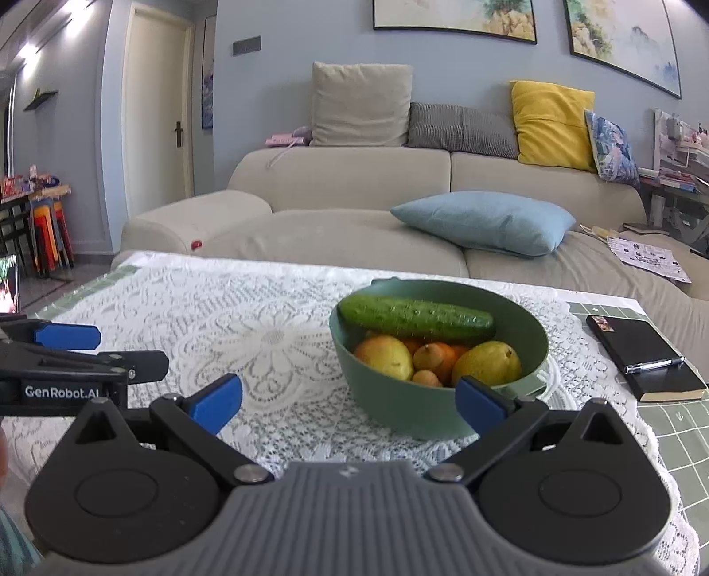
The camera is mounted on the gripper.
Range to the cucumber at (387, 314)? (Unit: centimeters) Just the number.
30.3

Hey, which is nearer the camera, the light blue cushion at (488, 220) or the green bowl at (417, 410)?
green bowl

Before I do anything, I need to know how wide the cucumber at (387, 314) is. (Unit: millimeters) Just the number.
36

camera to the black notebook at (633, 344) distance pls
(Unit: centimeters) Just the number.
34.5

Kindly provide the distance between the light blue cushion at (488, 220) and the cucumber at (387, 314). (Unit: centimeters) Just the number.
55.5

